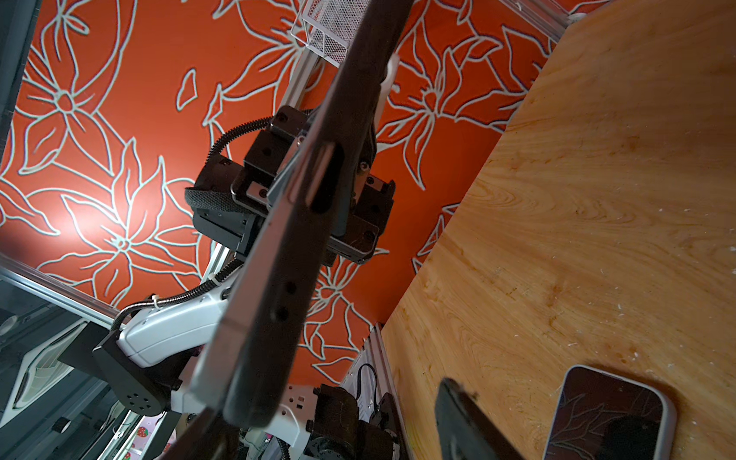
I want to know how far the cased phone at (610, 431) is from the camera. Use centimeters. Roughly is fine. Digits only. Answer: 24
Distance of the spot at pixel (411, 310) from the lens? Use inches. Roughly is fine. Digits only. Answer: 25
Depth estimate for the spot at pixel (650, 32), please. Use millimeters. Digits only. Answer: 414
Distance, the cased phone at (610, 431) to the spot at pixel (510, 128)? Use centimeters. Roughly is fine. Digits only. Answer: 51
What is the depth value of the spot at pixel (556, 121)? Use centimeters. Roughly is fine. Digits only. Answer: 50
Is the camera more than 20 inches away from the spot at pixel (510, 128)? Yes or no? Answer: yes
